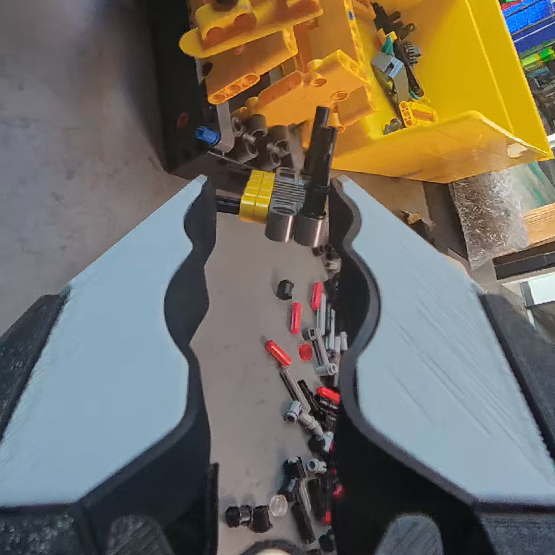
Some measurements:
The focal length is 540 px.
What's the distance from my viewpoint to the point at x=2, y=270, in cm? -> 15.9 cm
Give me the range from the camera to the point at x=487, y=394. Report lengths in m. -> 0.077 m
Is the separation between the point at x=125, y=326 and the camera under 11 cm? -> Yes
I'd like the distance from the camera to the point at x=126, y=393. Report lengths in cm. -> 7.7 cm
